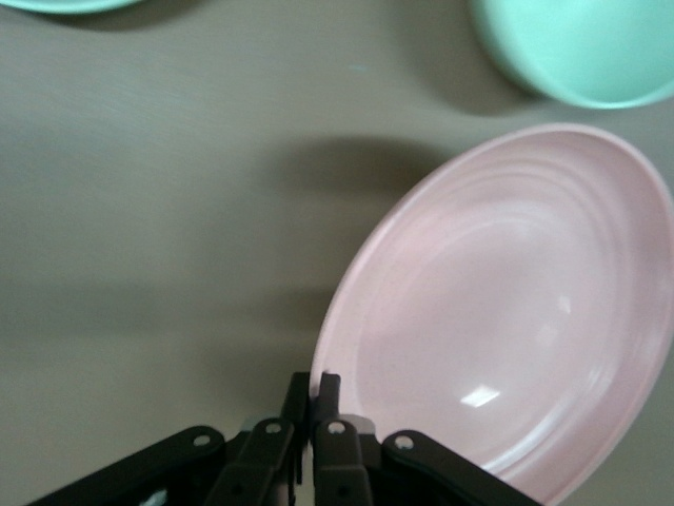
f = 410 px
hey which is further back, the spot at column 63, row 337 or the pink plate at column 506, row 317 The spot at column 63, row 337, by depth.
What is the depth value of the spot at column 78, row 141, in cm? Estimated at 21.2 cm.
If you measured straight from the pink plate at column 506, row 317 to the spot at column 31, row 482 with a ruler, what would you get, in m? Looks like 0.311 m.
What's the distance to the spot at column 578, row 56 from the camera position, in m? Looks like 0.215 m.
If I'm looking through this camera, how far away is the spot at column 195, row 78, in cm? It's roughly 21.0 cm from the lens.
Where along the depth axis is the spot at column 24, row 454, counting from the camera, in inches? Approximately 10.2 in.
